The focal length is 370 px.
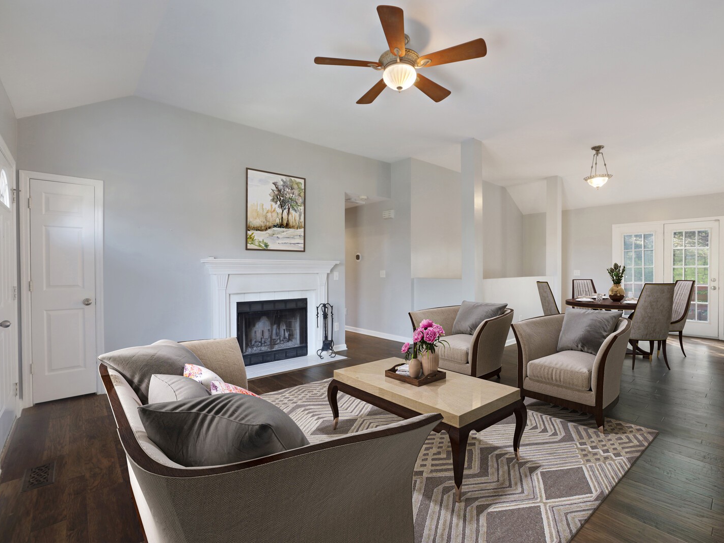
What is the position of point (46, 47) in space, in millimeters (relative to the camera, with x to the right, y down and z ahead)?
(-1998, -1426, 2449)

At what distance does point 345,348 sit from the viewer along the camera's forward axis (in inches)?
209

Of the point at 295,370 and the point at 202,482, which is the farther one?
the point at 295,370

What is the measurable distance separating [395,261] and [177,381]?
484 centimetres

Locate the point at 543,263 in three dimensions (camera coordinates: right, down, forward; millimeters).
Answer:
(3937, -170, 7837)

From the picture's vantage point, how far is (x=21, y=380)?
322 cm

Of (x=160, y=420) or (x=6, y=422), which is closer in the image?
(x=160, y=420)

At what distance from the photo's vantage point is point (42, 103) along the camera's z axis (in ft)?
10.2

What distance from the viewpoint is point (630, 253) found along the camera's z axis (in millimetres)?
6697

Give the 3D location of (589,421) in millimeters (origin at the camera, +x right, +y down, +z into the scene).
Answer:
(1724, 1135, 2727)

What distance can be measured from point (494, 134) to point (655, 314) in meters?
2.86

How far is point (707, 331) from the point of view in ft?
19.5

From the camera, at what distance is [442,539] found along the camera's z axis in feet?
5.19

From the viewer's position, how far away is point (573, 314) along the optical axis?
318 cm

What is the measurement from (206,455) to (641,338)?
4.99 m

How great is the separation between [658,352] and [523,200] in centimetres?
402

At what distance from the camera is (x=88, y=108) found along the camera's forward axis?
3.49 meters

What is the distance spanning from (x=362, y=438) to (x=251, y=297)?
3.79 meters

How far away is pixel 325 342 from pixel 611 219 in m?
5.96

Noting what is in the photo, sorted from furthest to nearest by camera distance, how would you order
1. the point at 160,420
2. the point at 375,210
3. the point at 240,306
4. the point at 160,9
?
the point at 375,210 → the point at 240,306 → the point at 160,9 → the point at 160,420

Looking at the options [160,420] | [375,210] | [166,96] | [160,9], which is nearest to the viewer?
[160,420]

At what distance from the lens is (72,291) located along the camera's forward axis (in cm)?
344

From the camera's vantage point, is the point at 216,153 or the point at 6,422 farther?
the point at 216,153
